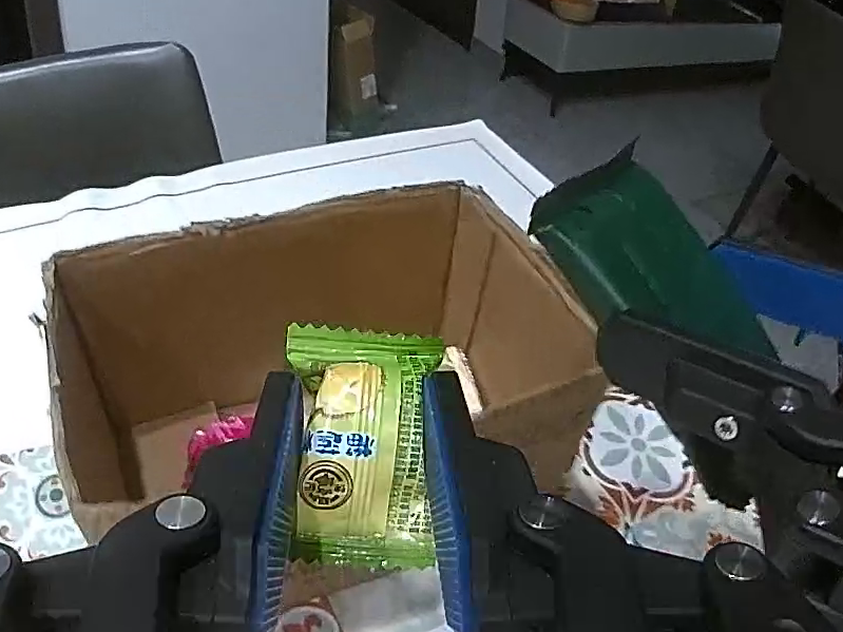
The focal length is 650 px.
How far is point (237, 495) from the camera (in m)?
0.086
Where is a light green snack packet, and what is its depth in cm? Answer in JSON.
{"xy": [359, 468], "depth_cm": 11.2}
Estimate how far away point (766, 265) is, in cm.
14.5
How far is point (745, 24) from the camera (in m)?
2.544
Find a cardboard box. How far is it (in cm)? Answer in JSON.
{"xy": [353, 88], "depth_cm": 158.4}
